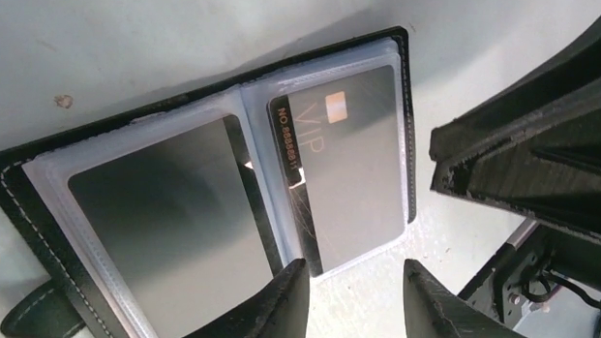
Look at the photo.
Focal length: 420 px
<question>The holder at 15,192 doesn't move. Which way, right or left, does the grey card marked VIP at 353,172 need to travel in the image to reach it?</question>
<answer>left</answer>
<question>To be at the grey card marked VIP at 353,172, must the holder at 15,192 go farther from the camera or closer to it?</question>
<answer>farther</answer>
